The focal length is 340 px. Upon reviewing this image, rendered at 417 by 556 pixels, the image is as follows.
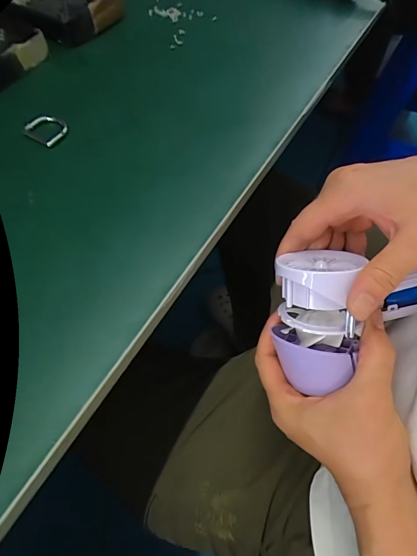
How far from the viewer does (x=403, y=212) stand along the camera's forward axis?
0.212 meters

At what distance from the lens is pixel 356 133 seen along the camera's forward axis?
3.997 feet

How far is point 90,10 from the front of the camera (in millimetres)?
358

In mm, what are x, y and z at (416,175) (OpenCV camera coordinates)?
(135, -66, 223)

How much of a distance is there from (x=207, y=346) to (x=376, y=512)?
71.2cm

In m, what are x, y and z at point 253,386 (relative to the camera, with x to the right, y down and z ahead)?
(0.048, 0.115, 0.364)

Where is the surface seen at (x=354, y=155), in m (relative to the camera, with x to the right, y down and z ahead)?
(0.558, -0.467, 1.314)

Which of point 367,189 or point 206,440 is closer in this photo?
point 367,189

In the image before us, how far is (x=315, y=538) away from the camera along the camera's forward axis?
11.22 inches

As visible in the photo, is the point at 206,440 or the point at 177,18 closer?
the point at 206,440

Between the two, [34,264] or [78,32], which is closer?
[78,32]

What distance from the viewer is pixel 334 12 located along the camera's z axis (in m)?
0.472

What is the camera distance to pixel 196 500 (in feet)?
1.047

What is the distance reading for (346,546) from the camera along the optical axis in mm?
277

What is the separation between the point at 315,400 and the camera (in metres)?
0.245

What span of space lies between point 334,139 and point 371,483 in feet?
4.055

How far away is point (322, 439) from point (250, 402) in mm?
126

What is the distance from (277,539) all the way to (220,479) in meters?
0.070

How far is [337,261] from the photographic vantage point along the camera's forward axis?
0.249 metres

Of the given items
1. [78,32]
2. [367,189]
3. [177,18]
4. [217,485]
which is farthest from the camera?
[177,18]

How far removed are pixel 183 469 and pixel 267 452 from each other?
0.274ft

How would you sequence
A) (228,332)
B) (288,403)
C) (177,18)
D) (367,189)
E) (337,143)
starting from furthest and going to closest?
(337,143), (228,332), (177,18), (288,403), (367,189)

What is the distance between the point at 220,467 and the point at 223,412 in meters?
0.050
